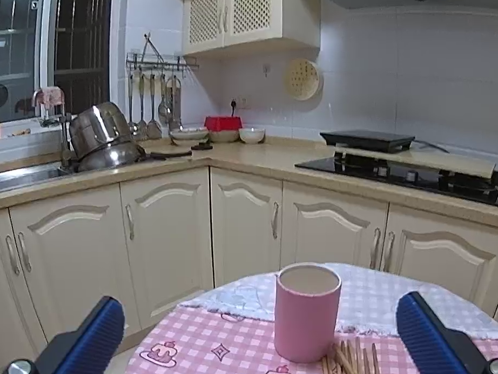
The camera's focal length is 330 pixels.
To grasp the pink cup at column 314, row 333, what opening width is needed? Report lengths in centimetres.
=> Around 7.8 centimetres.
